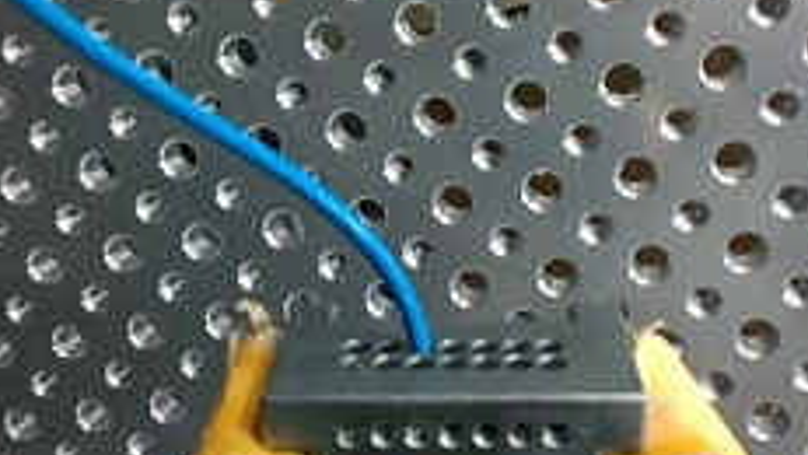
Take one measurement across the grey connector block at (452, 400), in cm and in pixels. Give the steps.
Actual size ≈ 4.0 cm
Edge pixels: (267, 414), (640, 387)
Size in the image = √((640 − 267)² + (414 − 387)²) = 374 px
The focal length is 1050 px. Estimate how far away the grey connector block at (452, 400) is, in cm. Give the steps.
Distance = focal length × actual size ÷ size in the image = 1050 × 4.0 ÷ 374 = 11.2 cm
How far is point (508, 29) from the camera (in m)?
0.22
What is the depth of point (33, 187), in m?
0.25
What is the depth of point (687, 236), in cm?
22.5
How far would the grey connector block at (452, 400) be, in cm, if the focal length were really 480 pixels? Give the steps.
Distance = focal length × actual size ÷ size in the image = 480 × 4.0 ÷ 374 = 5.1 cm
